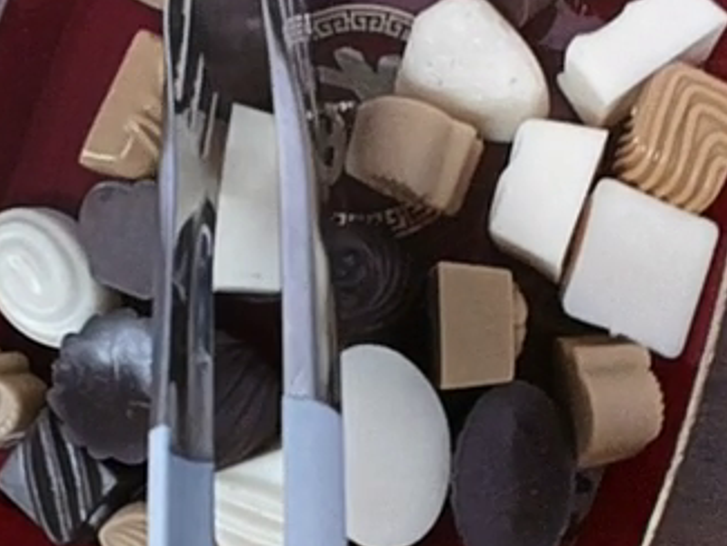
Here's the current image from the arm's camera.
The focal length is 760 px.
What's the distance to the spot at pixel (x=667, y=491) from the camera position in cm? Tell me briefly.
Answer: Looks like 13.5 centimetres.
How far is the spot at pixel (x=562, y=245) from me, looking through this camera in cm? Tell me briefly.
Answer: Roughly 13.6 centimetres.
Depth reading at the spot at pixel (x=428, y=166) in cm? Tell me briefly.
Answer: Roughly 14.2 centimetres from the viewpoint.
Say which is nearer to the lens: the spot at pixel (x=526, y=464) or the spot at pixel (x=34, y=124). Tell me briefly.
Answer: The spot at pixel (x=526, y=464), by the look of it.
